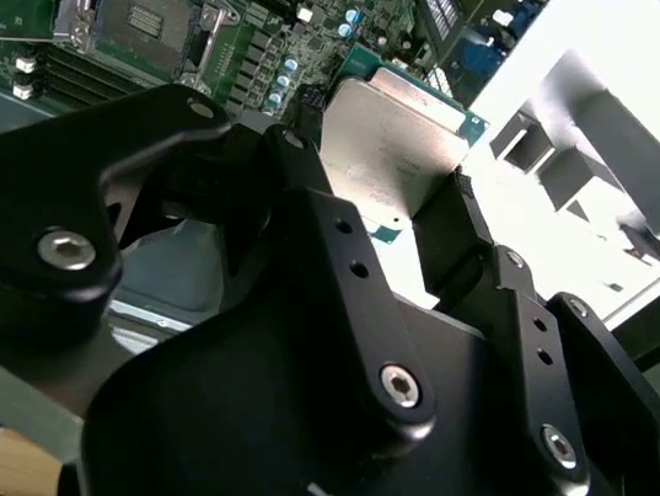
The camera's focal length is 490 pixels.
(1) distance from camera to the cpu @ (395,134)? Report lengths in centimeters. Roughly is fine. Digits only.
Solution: 14
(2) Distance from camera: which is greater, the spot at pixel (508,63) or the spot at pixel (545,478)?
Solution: spot at pixel (508,63)
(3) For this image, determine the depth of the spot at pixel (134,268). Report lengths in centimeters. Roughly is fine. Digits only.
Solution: 28
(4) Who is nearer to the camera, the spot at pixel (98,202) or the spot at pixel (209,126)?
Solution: spot at pixel (98,202)
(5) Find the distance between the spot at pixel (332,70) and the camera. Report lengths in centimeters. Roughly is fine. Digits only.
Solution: 32
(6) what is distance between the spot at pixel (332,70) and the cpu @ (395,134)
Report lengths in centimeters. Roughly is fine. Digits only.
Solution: 20
